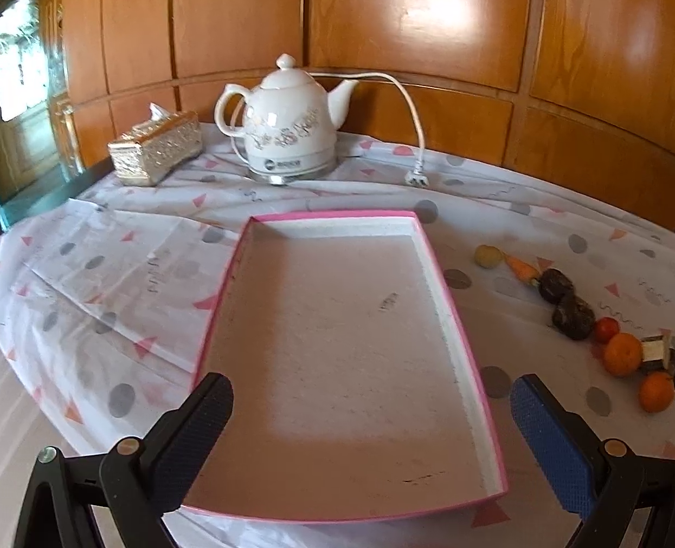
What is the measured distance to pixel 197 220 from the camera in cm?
42.2

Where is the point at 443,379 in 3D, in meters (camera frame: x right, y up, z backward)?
(0.079, -0.080, -0.233)

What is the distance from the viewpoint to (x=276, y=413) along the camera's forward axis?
21.7 centimetres

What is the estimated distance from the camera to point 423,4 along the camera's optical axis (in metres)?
0.391

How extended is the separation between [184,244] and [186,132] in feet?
1.111

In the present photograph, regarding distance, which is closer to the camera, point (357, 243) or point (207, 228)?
point (357, 243)

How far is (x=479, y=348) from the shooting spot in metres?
0.258

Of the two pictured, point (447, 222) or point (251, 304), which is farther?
point (447, 222)

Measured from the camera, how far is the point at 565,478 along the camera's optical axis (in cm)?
5.7

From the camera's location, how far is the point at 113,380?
0.767 feet

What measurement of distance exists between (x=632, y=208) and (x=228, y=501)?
70.3cm

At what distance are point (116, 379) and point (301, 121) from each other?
1.332 feet

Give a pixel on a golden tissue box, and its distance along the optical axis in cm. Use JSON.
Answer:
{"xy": [154, 155], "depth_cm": 52.8}

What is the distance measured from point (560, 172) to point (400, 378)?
476mm

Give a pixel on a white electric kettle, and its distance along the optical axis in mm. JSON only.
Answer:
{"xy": [287, 122], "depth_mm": 448}

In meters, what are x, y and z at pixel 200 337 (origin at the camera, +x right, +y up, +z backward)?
(-0.122, -0.055, -0.274)

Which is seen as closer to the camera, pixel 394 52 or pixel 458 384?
pixel 458 384

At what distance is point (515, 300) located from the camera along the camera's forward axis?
30.2 centimetres

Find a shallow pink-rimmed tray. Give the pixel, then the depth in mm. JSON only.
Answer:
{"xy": [443, 294], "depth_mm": 269}

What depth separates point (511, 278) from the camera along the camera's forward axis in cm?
33.1
